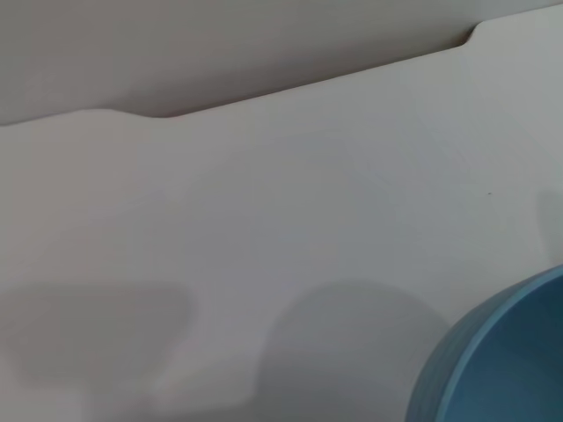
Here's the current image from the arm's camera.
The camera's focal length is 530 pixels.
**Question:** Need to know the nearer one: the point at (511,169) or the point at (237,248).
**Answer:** the point at (237,248)

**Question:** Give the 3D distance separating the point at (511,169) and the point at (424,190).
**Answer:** 0.09 m

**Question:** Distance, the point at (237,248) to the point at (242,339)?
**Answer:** 0.06 m

